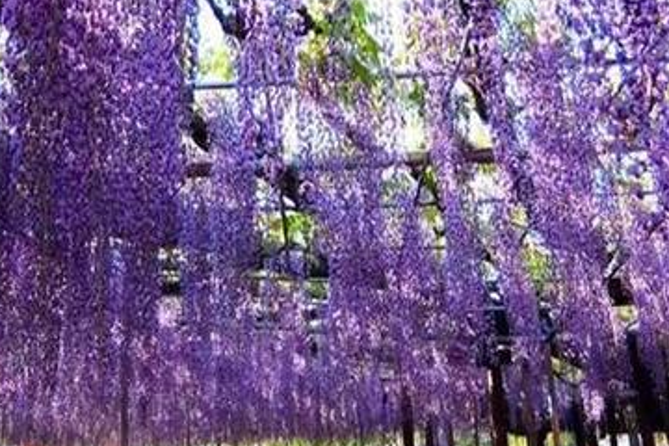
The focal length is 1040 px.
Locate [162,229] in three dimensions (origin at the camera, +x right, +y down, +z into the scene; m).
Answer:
(-1.07, 0.04, 6.47)

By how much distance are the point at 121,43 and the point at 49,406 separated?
34.1 feet

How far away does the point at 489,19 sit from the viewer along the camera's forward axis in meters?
5.70

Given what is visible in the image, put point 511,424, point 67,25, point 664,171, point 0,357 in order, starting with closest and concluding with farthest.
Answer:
1. point 67,25
2. point 664,171
3. point 0,357
4. point 511,424

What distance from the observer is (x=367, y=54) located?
6.42 m

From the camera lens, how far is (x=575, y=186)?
7352 mm

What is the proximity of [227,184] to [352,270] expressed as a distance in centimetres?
187

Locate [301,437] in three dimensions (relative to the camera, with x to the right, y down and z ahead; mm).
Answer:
(-672, 4429, 21447)

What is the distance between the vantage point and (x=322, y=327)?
13181mm

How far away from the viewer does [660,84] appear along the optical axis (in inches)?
192

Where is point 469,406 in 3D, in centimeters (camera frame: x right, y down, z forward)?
(200, 272, 1550)

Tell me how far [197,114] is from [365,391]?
10.5 metres

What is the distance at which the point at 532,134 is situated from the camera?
6.75 m

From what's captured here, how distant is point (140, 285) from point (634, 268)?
5.06 meters

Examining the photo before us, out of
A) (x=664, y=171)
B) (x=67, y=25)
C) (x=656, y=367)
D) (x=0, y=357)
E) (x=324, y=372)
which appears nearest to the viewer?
(x=67, y=25)

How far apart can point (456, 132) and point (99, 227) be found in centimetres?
295

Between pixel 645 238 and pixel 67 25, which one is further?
pixel 645 238

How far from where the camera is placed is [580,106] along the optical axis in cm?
644

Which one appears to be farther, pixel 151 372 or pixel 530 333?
pixel 151 372

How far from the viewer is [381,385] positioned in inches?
630

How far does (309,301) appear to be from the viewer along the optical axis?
12.6 metres

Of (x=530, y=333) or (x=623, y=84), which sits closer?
(x=623, y=84)

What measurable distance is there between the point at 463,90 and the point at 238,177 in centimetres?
175
